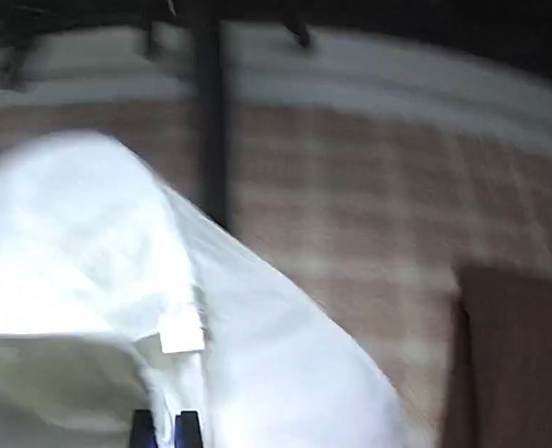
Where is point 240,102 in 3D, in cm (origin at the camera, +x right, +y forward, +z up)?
(-1.8, 25.6, 7.3)

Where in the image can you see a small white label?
(184,336)

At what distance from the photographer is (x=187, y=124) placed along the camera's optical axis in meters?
0.240

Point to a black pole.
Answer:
[211, 117]

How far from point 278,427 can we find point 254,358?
2.5 cm

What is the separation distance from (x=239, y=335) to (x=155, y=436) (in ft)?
0.178

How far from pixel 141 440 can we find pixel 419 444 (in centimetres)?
12.2

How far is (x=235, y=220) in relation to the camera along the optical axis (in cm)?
20.5

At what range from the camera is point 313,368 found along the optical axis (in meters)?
0.149

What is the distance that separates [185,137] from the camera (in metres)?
0.235

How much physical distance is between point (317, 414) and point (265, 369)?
2.4 centimetres

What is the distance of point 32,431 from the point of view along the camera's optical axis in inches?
4.92

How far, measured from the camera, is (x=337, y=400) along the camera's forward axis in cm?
14.6

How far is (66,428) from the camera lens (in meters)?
0.130

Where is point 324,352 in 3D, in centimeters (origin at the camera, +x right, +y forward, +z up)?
(1.9, 15.5, -4.5)

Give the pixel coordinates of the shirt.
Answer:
(21, 296)

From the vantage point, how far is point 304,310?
16.2 centimetres
